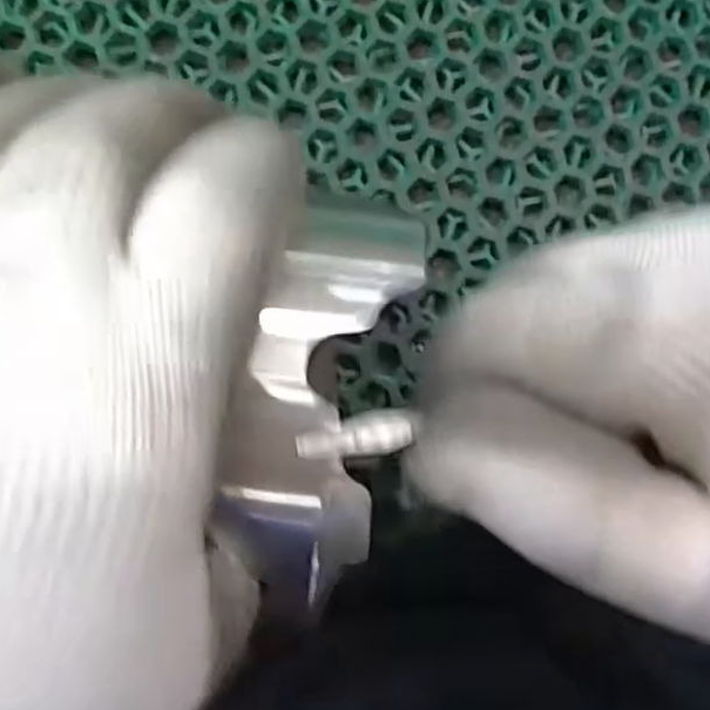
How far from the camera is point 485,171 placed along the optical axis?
0.227m

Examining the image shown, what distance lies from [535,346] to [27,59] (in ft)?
0.571

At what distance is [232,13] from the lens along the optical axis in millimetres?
226

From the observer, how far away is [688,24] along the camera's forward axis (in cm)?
23.2

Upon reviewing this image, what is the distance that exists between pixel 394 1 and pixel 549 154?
0.207ft

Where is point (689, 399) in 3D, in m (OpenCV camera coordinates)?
(0.051, 0.007, 0.120)

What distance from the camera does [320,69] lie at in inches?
8.88

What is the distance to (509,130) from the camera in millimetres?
229

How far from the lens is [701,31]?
0.230 m

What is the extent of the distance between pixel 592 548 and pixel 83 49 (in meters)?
0.191

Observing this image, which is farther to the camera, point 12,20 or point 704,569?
point 12,20

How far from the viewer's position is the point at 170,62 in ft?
0.731

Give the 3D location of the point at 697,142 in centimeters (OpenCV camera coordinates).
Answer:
(10.1, -6.3, 23.0)

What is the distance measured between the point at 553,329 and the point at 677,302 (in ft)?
0.062

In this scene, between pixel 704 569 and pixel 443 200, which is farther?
pixel 443 200

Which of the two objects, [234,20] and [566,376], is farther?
[234,20]

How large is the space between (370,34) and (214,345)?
0.499ft

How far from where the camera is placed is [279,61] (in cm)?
22.5

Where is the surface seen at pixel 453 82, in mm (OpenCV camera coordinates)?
(29, -80, 229)

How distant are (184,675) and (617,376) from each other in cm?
8.0

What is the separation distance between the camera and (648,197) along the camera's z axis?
0.229 m
